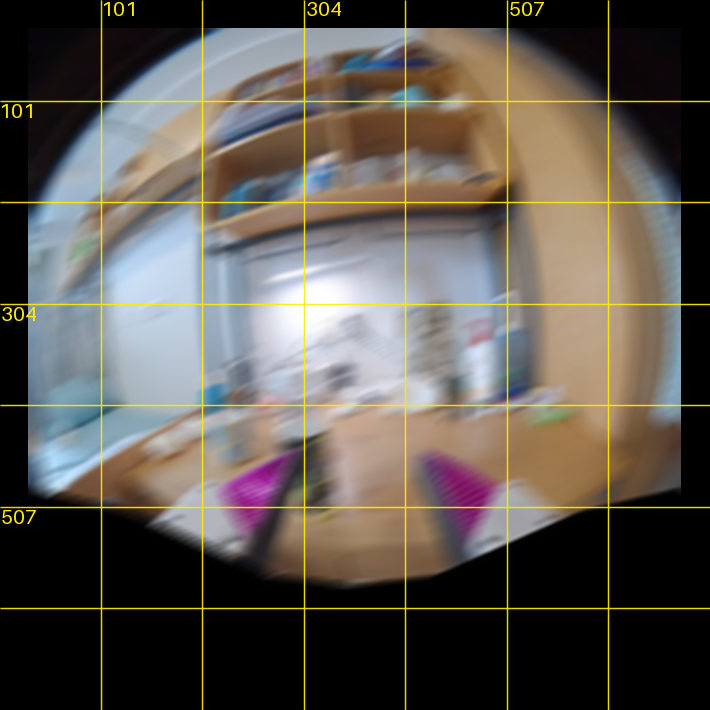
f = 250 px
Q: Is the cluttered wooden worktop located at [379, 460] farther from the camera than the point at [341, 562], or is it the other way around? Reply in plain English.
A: It would be the cluttered wooden worktop located at [379, 460].
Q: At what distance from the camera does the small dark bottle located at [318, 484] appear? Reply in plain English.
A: I'd estimate 248 mm.
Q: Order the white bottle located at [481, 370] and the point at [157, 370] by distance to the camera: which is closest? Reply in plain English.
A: The white bottle located at [481, 370] sits closer.
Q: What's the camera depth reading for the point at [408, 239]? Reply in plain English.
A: The camera is 724 mm from the point at [408, 239].
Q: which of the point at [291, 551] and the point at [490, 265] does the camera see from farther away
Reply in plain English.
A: That would be the point at [490, 265].
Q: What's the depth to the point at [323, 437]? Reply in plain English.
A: The point at [323, 437] sits about 254 mm away.
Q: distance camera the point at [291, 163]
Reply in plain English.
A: Roughly 660 mm.
